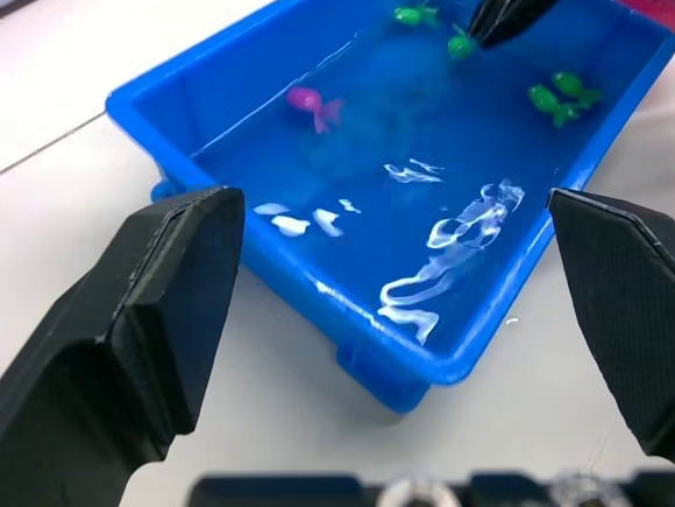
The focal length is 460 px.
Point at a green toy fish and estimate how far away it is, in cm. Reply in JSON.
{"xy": [544, 99], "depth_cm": 31.3}
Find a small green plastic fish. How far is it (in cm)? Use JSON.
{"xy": [423, 14], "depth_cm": 34.9}
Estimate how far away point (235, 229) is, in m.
0.092
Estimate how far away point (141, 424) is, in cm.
6.3
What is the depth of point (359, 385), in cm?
22.4
